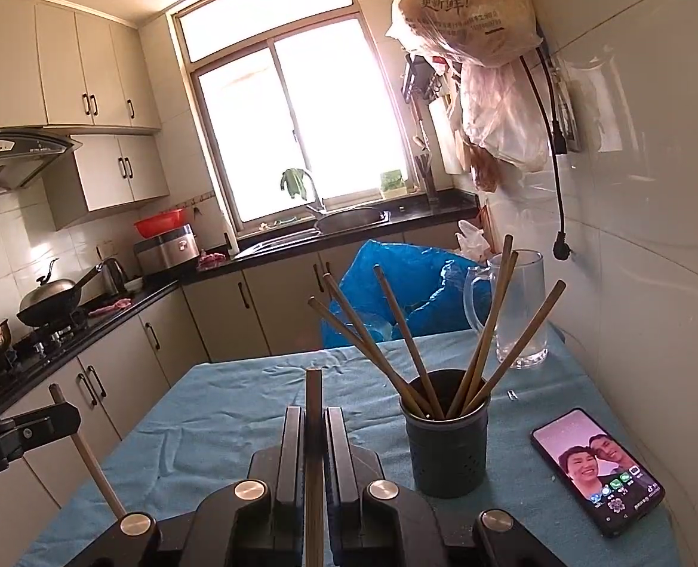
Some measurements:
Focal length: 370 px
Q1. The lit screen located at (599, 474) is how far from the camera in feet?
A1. around 0.8 feet

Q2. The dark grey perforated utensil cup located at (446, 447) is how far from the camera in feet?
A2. around 0.9 feet

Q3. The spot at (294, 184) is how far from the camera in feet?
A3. around 6.1 feet

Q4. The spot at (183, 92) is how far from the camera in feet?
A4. around 6.3 feet

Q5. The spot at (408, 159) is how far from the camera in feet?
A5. around 6.6 feet

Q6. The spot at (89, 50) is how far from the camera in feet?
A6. around 4.4 feet

